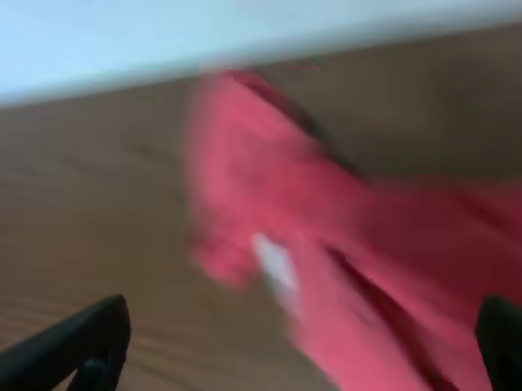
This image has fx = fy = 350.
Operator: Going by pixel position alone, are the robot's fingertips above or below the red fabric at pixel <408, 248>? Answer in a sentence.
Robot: The robot's fingertips appear below the red fabric at pixel <408, 248> in the picture.
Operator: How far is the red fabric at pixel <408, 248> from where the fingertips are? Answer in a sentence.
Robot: The straight-line distance between the gripper tips and the red fabric at pixel <408, 248> is 187 mm.
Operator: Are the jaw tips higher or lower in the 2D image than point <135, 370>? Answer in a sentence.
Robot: In the 2D image, the jaw tips appear higher than point <135, 370>.
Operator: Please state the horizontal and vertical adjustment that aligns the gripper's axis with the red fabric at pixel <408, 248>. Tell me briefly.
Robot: You'd move 80 mm right and 75 mm down.
